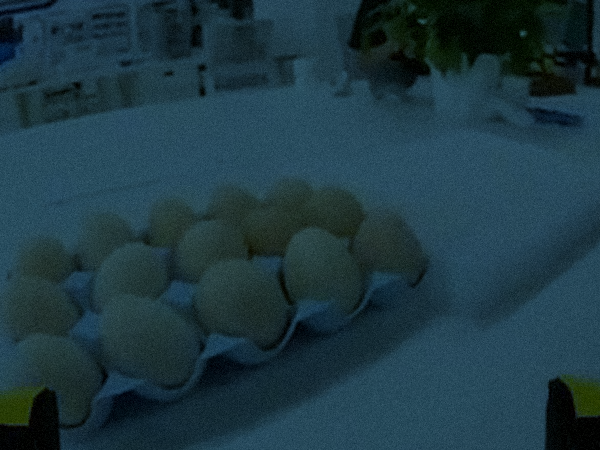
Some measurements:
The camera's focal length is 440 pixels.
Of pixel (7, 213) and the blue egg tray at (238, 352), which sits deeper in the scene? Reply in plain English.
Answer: Measured from the camera, the farther of pixel (7, 213) and the blue egg tray at (238, 352) is pixel (7, 213).
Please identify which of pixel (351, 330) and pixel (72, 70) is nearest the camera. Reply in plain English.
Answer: Between pixel (351, 330) and pixel (72, 70), the lens is nearest to pixel (351, 330).
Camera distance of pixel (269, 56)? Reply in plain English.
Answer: The depth of pixel (269, 56) is 303.4 centimetres.
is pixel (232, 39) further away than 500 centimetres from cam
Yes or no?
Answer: No
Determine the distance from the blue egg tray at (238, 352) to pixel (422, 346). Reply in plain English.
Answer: Measured in 3D, the distance from the blue egg tray at (238, 352) to pixel (422, 346) is 10.2 centimetres.
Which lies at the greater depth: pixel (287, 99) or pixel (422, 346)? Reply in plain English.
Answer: Given pixel (287, 99) and pixel (422, 346), the farther one from the lens is pixel (287, 99).
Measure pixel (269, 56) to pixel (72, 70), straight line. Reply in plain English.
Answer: The 3D distance between pixel (269, 56) and pixel (72, 70) comes to 144.7 centimetres.
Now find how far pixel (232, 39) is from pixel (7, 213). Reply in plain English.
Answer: The distance of pixel (7, 213) from pixel (232, 39) is about 276.9 centimetres.
